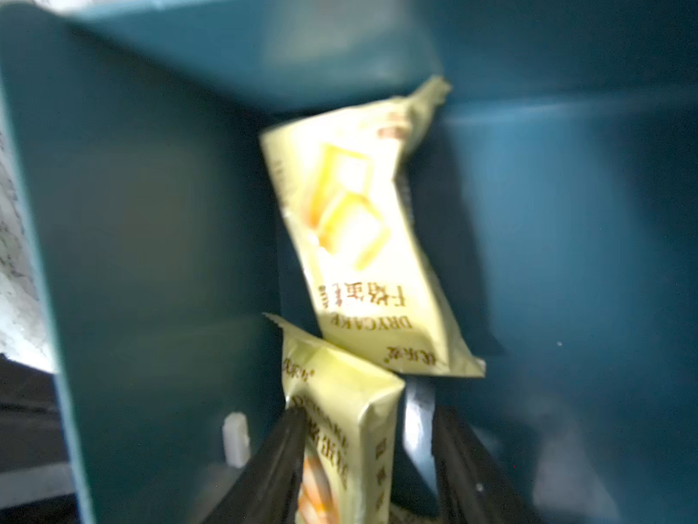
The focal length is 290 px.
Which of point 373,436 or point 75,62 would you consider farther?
point 373,436

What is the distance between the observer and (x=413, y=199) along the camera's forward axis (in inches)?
3.71

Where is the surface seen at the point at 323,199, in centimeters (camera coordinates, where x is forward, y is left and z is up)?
(8.5, 0.7, 1.7)

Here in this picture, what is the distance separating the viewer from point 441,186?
9.2 cm

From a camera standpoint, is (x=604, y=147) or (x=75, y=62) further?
(x=604, y=147)

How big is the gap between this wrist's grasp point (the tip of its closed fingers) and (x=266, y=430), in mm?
37

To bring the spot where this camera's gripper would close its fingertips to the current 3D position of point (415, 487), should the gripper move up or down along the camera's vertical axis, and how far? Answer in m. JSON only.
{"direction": "down", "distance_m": 0.029}

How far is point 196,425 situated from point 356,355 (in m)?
0.05

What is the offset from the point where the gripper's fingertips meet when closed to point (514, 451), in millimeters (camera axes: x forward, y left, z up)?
(2, -51, -10)

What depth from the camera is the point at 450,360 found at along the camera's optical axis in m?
0.08

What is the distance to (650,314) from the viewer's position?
0.08m

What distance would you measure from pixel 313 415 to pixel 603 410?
9.0 cm

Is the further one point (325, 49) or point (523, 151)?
point (523, 151)

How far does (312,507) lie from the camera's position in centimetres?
9.2

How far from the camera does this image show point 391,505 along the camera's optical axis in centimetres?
11.0

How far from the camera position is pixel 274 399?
0.11 m

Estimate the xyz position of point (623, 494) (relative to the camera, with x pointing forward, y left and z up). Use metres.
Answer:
(0.090, -0.088, -0.070)

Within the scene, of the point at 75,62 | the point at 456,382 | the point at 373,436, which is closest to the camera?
the point at 75,62

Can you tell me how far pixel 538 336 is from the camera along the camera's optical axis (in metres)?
0.09

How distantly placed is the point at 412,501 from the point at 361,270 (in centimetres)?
8.8

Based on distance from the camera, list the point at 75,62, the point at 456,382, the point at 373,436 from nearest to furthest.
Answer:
the point at 75,62 → the point at 373,436 → the point at 456,382

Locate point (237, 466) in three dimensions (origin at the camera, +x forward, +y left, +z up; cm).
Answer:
(9.1, 3.3, -5.8)

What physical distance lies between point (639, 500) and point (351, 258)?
11.7 centimetres

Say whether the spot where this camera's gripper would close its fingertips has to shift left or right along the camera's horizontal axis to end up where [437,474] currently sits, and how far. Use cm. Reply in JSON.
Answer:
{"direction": "right", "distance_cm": 2.2}

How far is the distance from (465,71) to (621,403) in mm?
102

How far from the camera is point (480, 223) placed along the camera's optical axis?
9.0cm

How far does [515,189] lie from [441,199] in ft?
0.07
